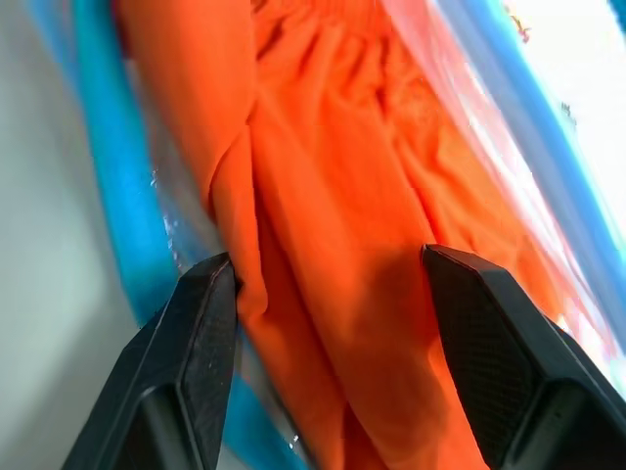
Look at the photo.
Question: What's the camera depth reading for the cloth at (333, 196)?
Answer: It's about 10.7 centimeters away.

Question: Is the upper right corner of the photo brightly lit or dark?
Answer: Brightly lit

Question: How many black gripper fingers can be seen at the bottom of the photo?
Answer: Two

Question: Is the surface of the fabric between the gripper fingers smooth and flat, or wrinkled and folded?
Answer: Wrinkled and folded

